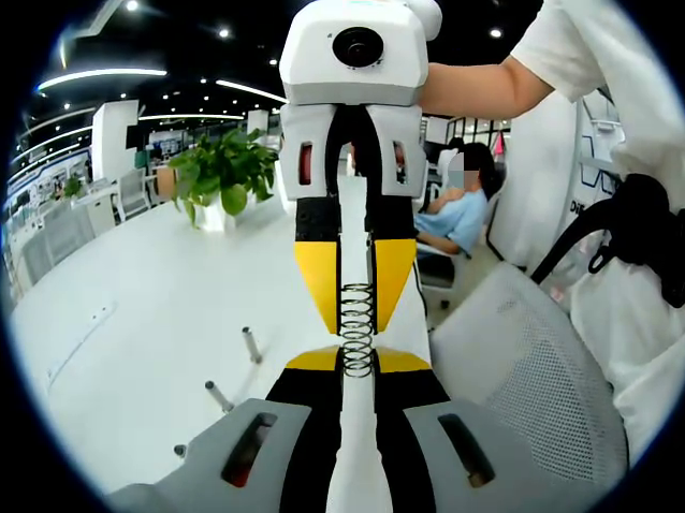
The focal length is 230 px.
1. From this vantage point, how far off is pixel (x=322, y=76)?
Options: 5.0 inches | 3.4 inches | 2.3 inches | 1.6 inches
3.4 inches
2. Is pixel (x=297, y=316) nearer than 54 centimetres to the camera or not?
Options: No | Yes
Yes
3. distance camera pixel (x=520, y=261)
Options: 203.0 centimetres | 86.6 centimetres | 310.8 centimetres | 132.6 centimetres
203.0 centimetres
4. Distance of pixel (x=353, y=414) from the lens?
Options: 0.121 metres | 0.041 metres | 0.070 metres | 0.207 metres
0.207 metres
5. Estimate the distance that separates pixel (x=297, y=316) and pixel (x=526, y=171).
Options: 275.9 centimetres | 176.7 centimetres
275.9 centimetres
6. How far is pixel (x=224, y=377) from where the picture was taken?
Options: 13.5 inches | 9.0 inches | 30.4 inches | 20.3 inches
9.0 inches
